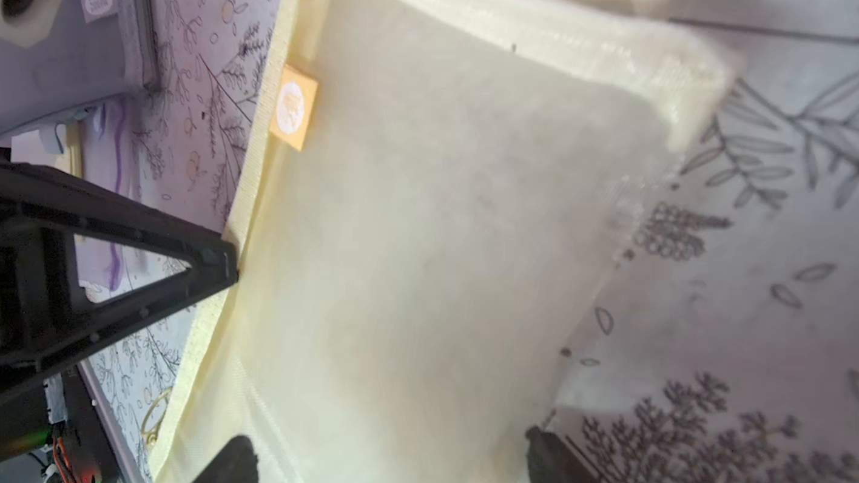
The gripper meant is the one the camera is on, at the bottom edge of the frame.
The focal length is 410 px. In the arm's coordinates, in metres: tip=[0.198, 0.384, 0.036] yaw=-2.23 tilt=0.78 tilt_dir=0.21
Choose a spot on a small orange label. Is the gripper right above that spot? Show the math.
Small orange label: at (298, 86)
Going straight down, the gripper lands at: (443, 425)
Gap right in the picture ≈ -0.050 m
Gap up in the picture ≈ 0.095 m
Picture right, in the arm's axes = (cos(yaw), sin(yaw)) = (cos(-2.23), sin(-2.23)) = (-0.612, -0.790)
Picture up, in the arm's axes = (-sin(yaw), cos(yaw)) = (0.790, -0.612)
Move = gap right * picture right + gap up * picture up = -0.050 * (-0.612, -0.790) + 0.095 * (0.790, -0.612) = (0.106, -0.019) m
New position = tip + move = (0.198, 0.384) + (0.106, -0.019) = (0.304, 0.365) m
Distance to move = sqrt(0.106^2 + (-0.019)^2) = 0.108 m
Lined up (within 0.02 m)? 0.108 >= 0.02, so no
